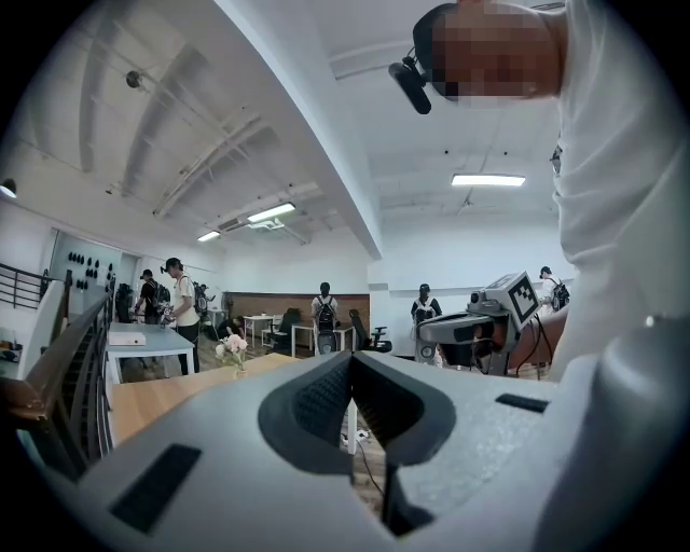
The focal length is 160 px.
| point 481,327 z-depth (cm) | 18 |
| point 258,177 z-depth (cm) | 257 |
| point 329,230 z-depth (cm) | 412 |
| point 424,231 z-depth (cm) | 330 |
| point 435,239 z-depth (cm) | 321 |
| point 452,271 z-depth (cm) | 302 |
